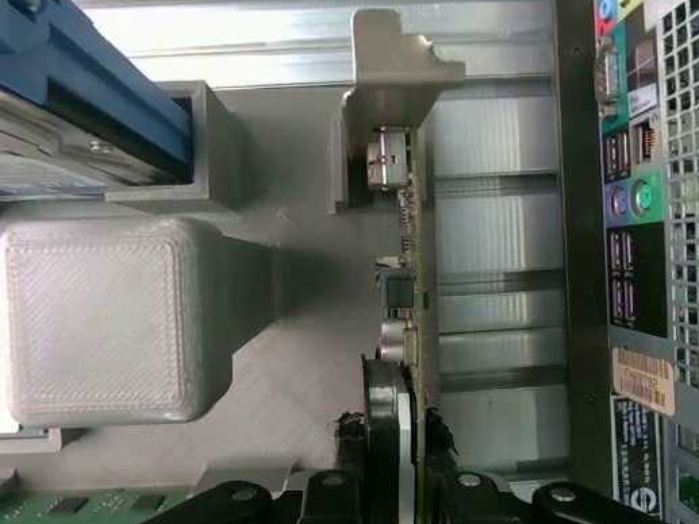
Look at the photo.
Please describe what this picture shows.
A gripper holds an upright computer expansion card with a metal bracket above a grey surface, with a whitish translucent block and a blue object to the left and a computer's rear port panel to the right.
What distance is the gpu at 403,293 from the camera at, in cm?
14.4
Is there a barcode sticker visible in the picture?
Yes, a barcode sticker is visible on the right side of the picture.
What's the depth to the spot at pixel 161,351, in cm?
7.0
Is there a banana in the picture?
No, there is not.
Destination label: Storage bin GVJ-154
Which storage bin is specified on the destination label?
Storage bin GVJ-154.
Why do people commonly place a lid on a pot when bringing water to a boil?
A lid traps heat and steam, so the water boils sooner.
